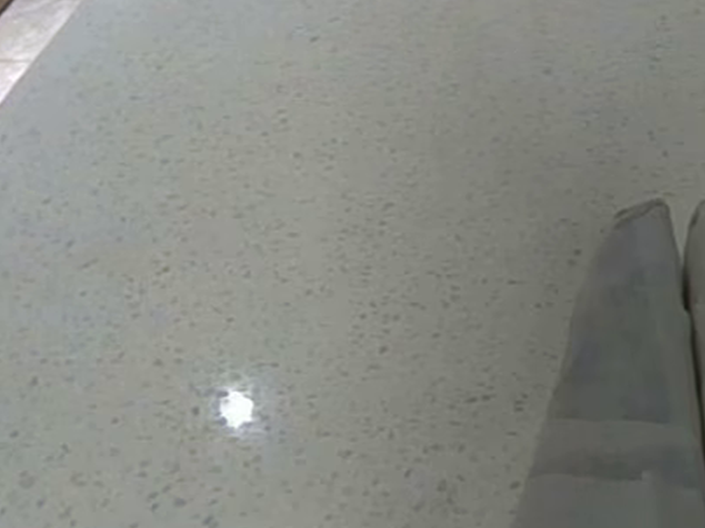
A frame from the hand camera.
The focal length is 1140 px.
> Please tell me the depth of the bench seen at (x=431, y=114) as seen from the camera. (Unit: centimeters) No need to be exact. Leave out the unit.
56
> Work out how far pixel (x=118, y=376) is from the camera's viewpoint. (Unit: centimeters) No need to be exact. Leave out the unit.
45
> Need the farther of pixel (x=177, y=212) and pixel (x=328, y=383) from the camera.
pixel (x=177, y=212)
